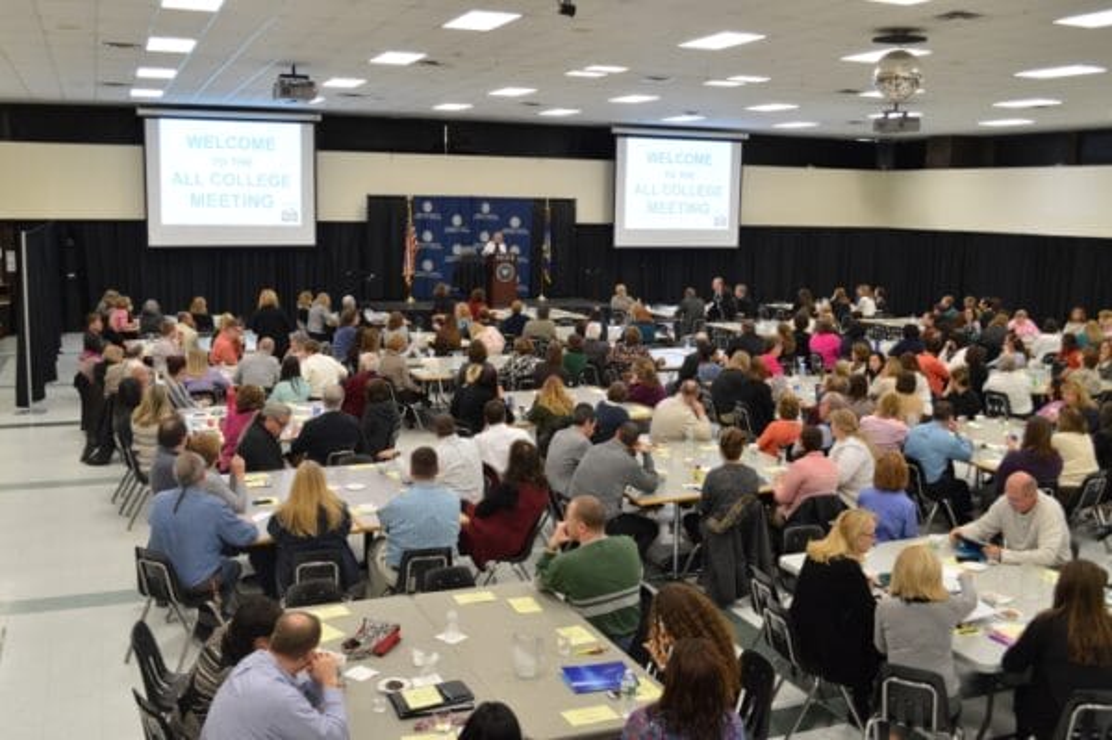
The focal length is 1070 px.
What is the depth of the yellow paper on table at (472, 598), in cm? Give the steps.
Edge pixels: (453, 600), (495, 594)
Physical span ~ 22.1 cm
Apparent span = sqrt((495 - 453)**2 + (600 - 594)**2) = 42 px
Distance from the camera = focal length * physical span / apparent span = 1070 * 22.1 / 42 = 563.0 cm
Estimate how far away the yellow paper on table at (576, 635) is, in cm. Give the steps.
Edge pixels: (555, 630), (598, 640)
Physical span ~ 21.1 cm
Apparent span = sqrt((598 - 555)**2 + (640 - 630)**2) = 44 px
Distance from the camera = focal length * physical span / apparent span = 1070 * 21.1 / 44 = 513.1 cm
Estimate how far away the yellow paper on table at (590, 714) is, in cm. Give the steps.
Edge pixels: (563, 719), (617, 712)
Physical span ~ 22.1 cm
Apparent span = sqrt((617 - 563)**2 + (719 - 712)**2) = 54 px
Distance from the camera = focal length * physical span / apparent span = 1070 * 22.1 / 54 = 437.9 cm
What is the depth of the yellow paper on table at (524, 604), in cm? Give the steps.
Edge pixels: (510, 606), (539, 604)
Physical span ~ 15.5 cm
Apparent span = sqrt((539 - 510)**2 + (606 - 604)**2) = 29 px
Distance from the camera = focal length * physical span / apparent span = 1070 * 15.5 / 29 = 571.9 cm
